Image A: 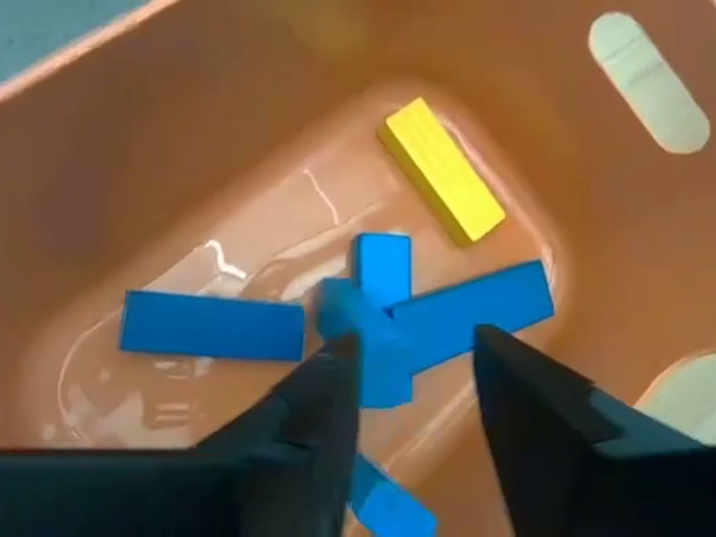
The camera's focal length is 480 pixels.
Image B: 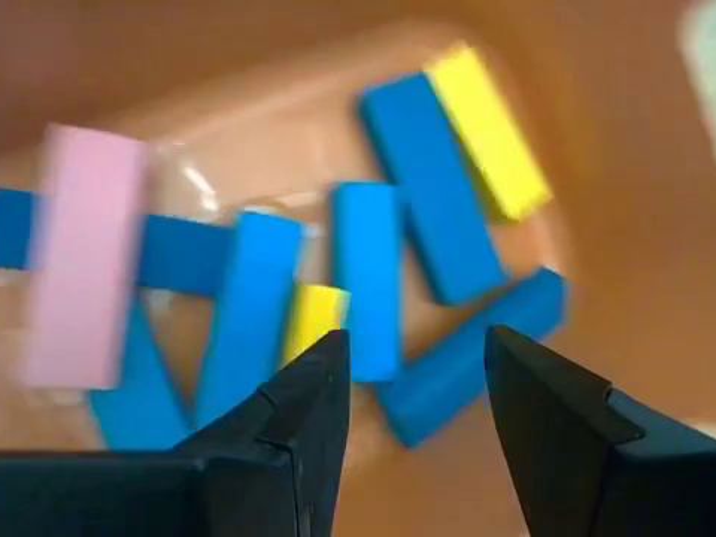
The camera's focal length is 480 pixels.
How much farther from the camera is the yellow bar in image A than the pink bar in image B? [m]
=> 0.094 m
